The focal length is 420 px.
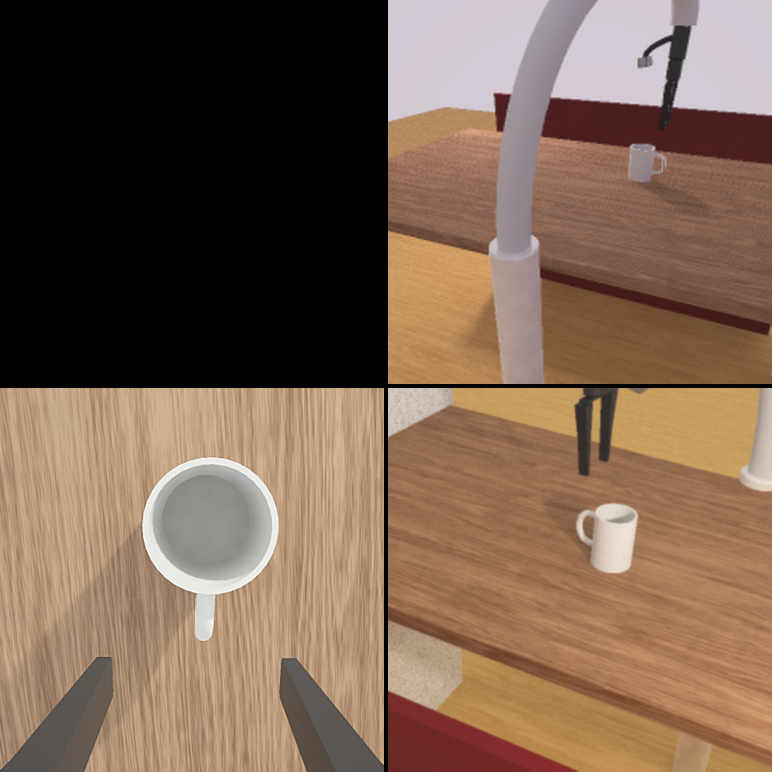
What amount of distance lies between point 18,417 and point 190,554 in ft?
0.487

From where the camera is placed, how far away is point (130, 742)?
1.069 feet

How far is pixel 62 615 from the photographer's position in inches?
12.09

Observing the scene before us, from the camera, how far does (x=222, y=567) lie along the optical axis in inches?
10.46

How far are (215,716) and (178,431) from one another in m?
0.212

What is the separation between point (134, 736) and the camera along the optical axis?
1.066 ft

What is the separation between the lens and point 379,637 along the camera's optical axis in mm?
309

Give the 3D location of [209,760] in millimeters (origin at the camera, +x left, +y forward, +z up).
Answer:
(-14, 328, -143)

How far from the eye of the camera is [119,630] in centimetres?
30.9

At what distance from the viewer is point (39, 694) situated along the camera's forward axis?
0.319 metres

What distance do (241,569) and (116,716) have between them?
0.547 feet

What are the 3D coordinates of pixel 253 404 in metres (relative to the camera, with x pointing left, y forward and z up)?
(-0.042, 0.279, 0.118)

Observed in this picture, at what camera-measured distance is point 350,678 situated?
315 mm

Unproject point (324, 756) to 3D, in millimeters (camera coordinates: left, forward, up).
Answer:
(-32, 99, -42)

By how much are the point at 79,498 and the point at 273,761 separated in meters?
0.249

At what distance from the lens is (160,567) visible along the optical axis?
20.8 cm

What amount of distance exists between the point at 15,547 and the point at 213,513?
143 millimetres
